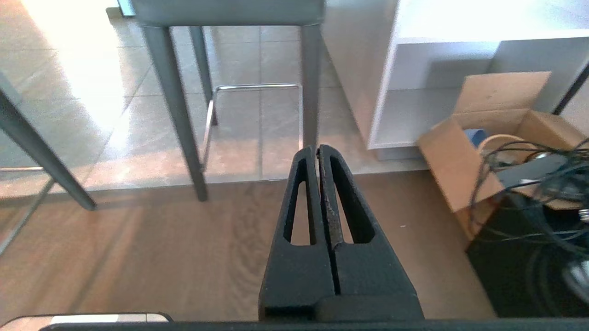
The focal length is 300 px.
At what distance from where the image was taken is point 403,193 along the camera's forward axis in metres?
1.00

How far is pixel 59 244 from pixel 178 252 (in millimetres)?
360

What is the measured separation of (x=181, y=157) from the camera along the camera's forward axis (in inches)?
44.36

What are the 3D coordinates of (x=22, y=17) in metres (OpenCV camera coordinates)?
(-2.136, -1.148, 2.260)

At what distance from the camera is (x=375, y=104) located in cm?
89.1

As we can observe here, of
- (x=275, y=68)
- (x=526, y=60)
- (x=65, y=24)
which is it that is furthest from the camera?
(x=65, y=24)

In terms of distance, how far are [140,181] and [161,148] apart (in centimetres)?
18.0

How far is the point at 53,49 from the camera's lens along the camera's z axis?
6.031 ft

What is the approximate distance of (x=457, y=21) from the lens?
827mm

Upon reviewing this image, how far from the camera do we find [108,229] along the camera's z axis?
89.2 cm

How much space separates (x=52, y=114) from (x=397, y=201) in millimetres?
1533

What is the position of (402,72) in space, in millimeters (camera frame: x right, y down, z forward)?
(418, -378, 1196)

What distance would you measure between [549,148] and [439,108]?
1.309 ft

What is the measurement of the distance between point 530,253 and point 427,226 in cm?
32.0

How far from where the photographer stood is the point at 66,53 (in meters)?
1.80

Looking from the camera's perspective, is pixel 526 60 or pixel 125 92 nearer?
pixel 526 60

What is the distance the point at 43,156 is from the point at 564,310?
1.18 meters

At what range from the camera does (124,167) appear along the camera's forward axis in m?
1.08

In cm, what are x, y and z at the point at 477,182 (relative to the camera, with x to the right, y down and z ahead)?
(44.5, 4.2, 73.9)

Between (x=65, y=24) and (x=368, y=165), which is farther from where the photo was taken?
(x=65, y=24)

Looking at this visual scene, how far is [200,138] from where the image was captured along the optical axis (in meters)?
1.21

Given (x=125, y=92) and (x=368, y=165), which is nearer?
(x=368, y=165)

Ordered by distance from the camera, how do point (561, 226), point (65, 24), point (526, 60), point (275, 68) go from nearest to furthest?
point (561, 226)
point (526, 60)
point (275, 68)
point (65, 24)
